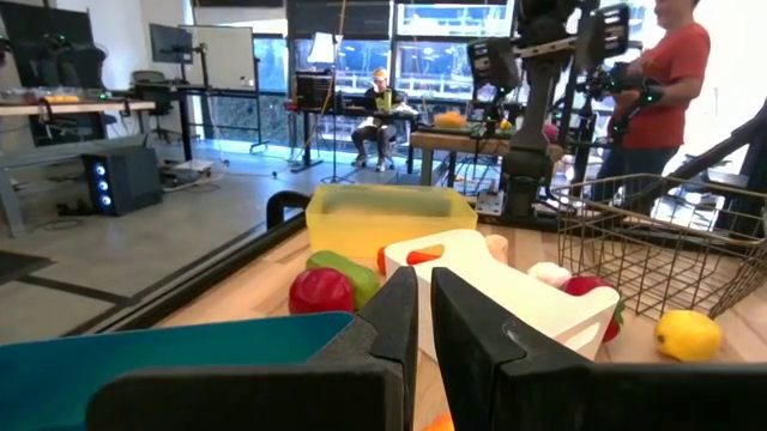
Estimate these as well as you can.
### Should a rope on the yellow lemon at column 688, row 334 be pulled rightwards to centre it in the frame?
no

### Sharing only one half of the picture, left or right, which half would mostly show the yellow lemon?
right

